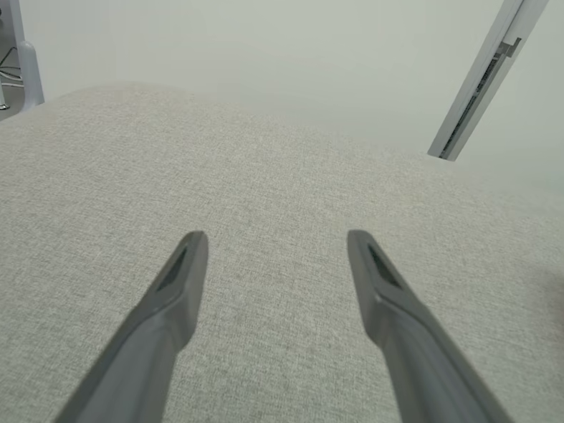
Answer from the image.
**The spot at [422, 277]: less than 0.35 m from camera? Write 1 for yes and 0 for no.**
1

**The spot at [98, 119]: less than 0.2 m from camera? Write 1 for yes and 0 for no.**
0

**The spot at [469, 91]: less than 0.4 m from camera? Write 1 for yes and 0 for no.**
0

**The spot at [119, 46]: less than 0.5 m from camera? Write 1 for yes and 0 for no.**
0

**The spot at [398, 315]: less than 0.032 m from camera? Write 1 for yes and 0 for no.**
0

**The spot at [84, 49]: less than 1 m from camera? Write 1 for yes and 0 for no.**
1

